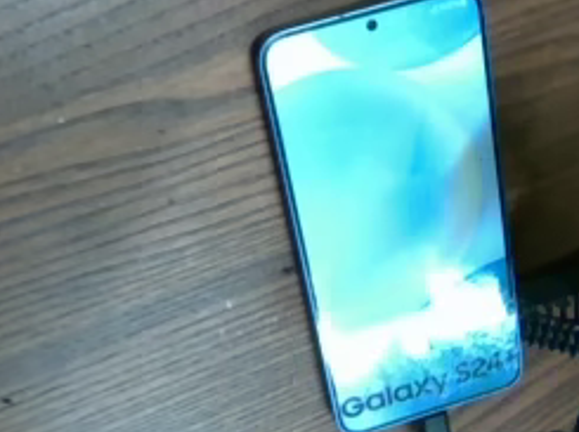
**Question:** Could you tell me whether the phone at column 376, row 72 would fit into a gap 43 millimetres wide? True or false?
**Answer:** False

